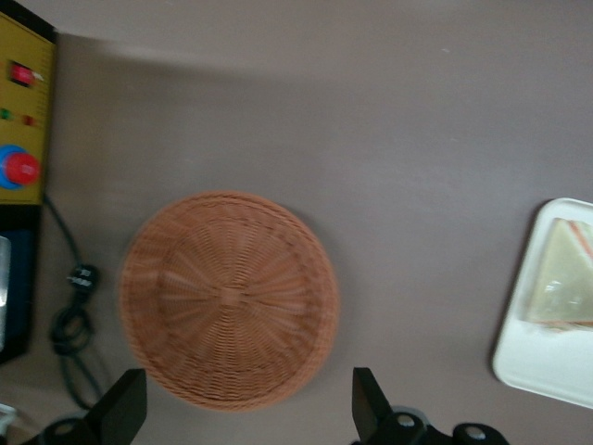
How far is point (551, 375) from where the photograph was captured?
0.486m

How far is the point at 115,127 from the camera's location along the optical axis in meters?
0.524

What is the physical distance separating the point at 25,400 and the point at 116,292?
231mm

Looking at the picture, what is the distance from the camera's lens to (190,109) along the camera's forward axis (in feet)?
1.685

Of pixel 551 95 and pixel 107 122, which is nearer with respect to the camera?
pixel 551 95

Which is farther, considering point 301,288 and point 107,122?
point 107,122

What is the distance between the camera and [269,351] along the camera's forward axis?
0.501 m

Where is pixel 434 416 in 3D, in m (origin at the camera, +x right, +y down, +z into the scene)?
(0.191, 0.268, 0.505)

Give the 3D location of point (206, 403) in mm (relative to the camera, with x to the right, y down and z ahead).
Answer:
(-122, 231, 468)

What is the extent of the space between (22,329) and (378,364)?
532mm

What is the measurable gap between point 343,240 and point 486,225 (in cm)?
19.5

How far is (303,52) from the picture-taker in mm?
496

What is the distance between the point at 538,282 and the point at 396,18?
0.406 meters

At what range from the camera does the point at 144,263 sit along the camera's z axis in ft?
1.613

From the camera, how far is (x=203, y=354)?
510 millimetres

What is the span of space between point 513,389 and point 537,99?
1.296 ft

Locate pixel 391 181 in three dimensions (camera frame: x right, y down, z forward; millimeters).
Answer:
(127, -63, 494)

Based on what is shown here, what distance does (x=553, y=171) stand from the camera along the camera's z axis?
47.6cm

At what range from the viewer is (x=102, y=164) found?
528 mm

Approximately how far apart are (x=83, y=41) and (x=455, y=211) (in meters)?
0.586
